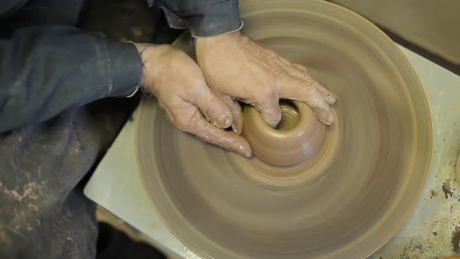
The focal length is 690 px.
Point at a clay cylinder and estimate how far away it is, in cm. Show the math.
Location: (284, 135)
Edges: (242, 134), (323, 135)
Apparent size = sqrt((323 - 242)**2 + (135 - 134)**2) = 81 px
Actual size ~ 10.5 cm
Depth = focal length * actual size / apparent size = 690 * 10.5 / 81 = 89.4 cm
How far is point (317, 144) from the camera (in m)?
0.906
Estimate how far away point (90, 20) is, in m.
1.124
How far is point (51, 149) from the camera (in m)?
0.923
